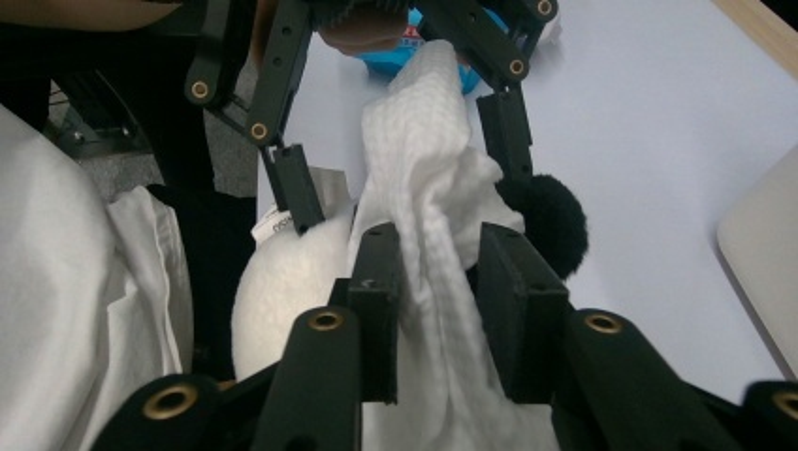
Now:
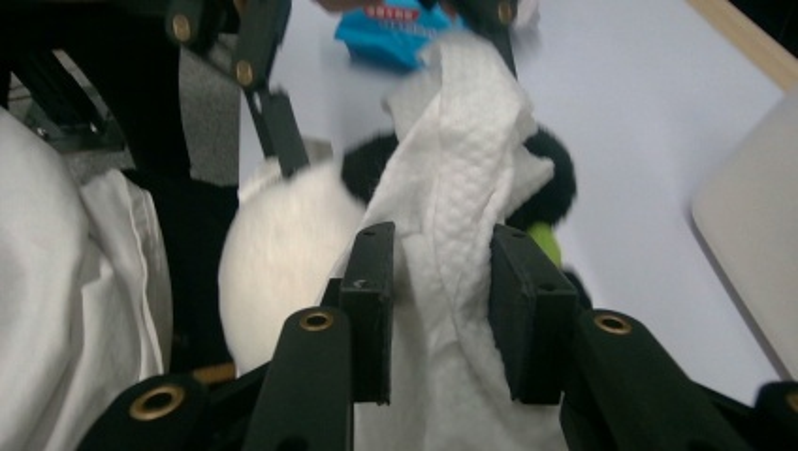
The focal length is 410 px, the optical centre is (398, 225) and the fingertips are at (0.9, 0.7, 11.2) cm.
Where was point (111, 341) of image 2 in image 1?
[135, 357]
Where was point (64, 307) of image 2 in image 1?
[92, 325]
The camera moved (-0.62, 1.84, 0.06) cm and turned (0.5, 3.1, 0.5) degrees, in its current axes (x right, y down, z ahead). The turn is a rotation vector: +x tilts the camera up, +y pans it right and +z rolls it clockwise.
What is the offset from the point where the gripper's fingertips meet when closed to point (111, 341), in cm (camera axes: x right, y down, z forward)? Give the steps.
Match in image 1: (135, 357)
Lens distortion: small
Corrected for the turn = (135, 357) rotated by (-0.5, -3.1, -0.5) degrees = (103, 368)
Shift in y = 368 - 341 = 27 px
Pixels from centre = 368 - 225 = 143 px
Depth = (focal length * move down - pixels from centre * move ahead) / shift = (410 * 1.84 - 143 * 0.06) / 27 = (754.4 - 8.58) / 27 = 745.82 / 27 = 27.6 cm
Right of the camera: about -19.5 cm
Down from the camera: about 7.9 cm
From the fingertips = (right, down, depth) - fingertips = (-19.5, 7.9, 27.6) - (0.9, 0.7, 11.2) = (-20.4, 7.2, 16.4) cm
Between the fingers? no
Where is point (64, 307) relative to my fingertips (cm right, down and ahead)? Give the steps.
Match in image 1: (92, 325)
Lens distortion: small
Corrected for the turn = (92, 325) rotated by (-0.5, -3.1, -0.5) degrees = (56, 336)
Shift in y = 336 - 307 = 29 px
Pixels from centre = 336 - 225 = 111 px
Depth = (focal length * move down - pixels from centre * move ahead) / shift = (410 * 1.84 - 111 * 0.06) / 29 = (754.4 - 6.66) / 29 = 747.74 / 29 = 25.8 cm
Right of the camera: about -21.3 cm
Down from the camera: about 5.2 cm
From the fingertips = (right, down, depth) - fingertips = (-21.3, 5.2, 25.8) - (0.9, 0.7, 11.2) = (-22.2, 4.5, 14.6) cm
Between the fingers? no
